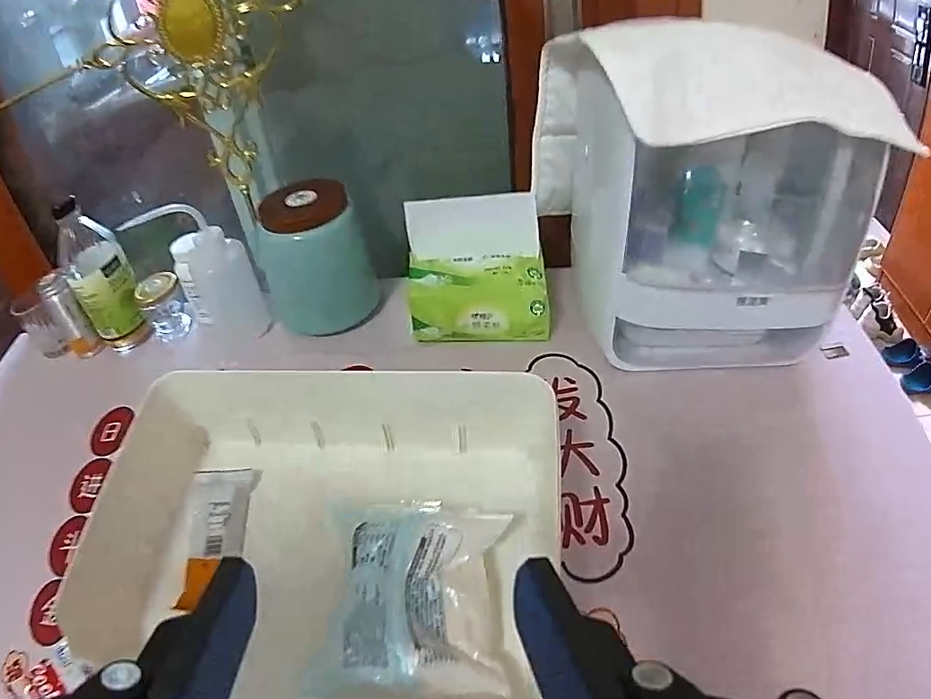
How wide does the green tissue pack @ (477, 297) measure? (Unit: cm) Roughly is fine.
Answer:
13 centimetres
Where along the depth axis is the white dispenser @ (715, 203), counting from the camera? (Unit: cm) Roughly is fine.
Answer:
33 centimetres
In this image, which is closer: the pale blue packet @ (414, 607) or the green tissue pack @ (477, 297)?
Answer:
The pale blue packet
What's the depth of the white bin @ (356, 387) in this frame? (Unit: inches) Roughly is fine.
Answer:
16 inches
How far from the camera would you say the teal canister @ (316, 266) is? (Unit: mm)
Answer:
486 millimetres
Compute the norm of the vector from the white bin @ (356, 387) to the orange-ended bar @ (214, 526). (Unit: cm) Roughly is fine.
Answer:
16 centimetres
